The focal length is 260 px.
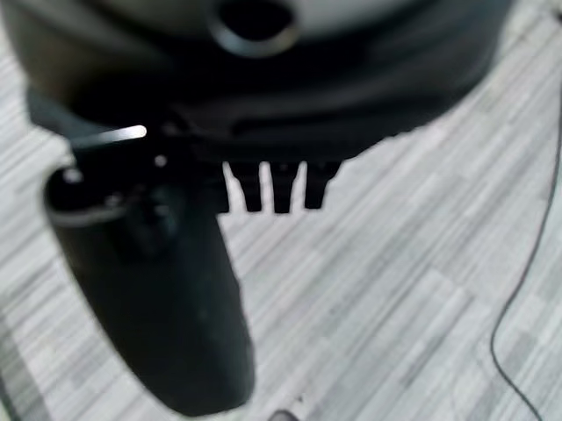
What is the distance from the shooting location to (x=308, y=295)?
0.649 metres

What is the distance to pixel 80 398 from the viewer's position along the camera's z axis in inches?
24.05

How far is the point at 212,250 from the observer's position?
0.081 meters

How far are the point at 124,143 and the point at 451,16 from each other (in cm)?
6.9

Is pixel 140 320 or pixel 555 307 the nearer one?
pixel 140 320

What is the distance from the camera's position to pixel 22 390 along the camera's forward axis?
631 millimetres

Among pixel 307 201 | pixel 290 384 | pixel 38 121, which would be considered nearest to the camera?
pixel 38 121

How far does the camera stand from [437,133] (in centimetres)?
78.5

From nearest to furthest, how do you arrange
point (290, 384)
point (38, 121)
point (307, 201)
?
point (38, 121) < point (307, 201) < point (290, 384)

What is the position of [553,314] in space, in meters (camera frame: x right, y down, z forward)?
(0.613, 0.212, 0.585)

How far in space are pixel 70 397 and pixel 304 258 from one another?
0.638 m

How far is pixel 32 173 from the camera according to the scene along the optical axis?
3.058 feet

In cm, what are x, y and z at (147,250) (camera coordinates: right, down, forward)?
(-3.2, 0.7, 6.5)

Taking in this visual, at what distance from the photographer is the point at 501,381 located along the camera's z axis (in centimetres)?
54.5

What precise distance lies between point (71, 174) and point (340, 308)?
0.636 m

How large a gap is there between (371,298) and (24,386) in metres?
0.869

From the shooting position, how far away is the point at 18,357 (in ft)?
2.186

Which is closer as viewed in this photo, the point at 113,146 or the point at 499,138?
the point at 113,146

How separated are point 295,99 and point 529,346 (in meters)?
0.799

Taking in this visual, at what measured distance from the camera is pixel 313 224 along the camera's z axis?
2.360ft

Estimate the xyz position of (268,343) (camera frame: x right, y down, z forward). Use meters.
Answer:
(-0.027, 0.287, 0.617)

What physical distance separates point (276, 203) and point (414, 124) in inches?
3.22
